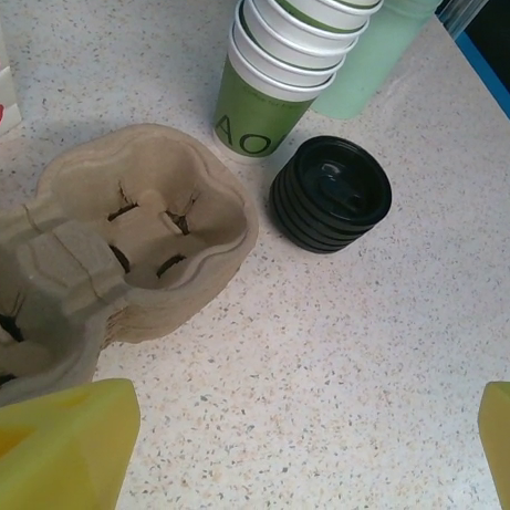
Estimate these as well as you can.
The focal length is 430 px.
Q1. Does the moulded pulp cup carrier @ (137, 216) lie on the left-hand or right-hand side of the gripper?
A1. Pretty sure it's left.

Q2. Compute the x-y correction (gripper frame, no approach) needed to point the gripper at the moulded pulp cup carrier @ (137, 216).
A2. The gripper should go 10.7 cm to the left and 3.4 cm down.

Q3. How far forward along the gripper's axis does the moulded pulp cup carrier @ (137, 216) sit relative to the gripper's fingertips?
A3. Roughly 17.8 cm.

